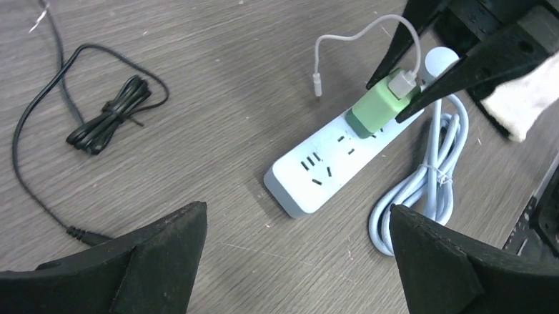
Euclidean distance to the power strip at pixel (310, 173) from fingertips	7cm
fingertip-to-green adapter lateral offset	right 6cm
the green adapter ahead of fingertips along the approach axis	9cm
